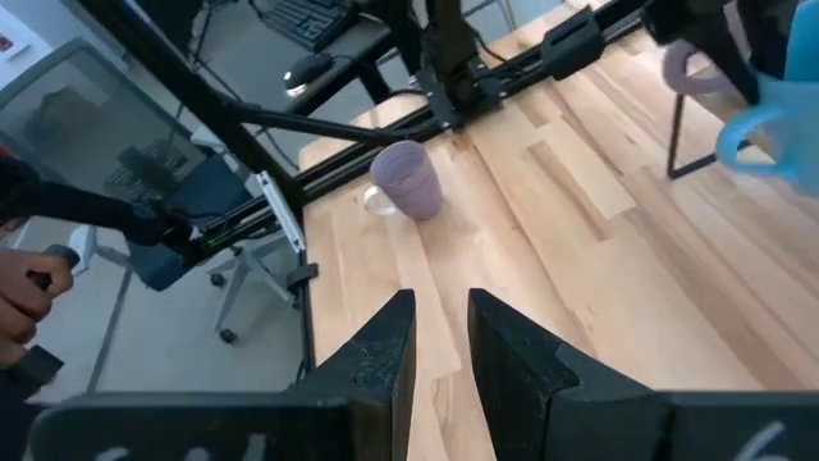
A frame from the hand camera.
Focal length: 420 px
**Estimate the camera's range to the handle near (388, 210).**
It's 63.4 centimeters away.

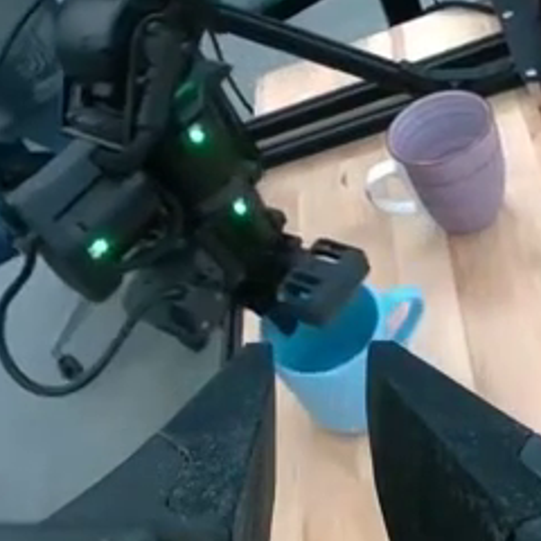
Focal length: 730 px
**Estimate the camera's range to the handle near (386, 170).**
It's 60.1 centimeters away.

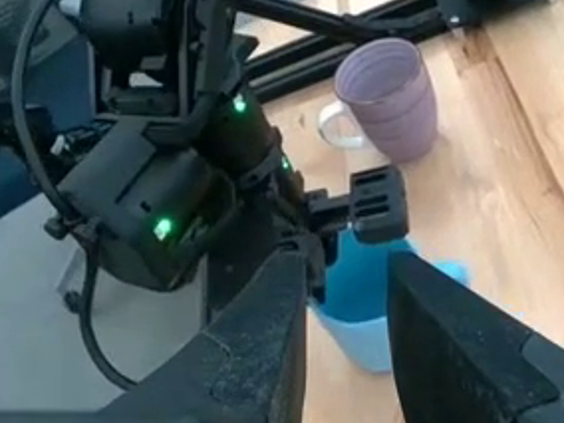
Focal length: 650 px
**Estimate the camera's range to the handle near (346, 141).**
It's 64.0 centimeters away.

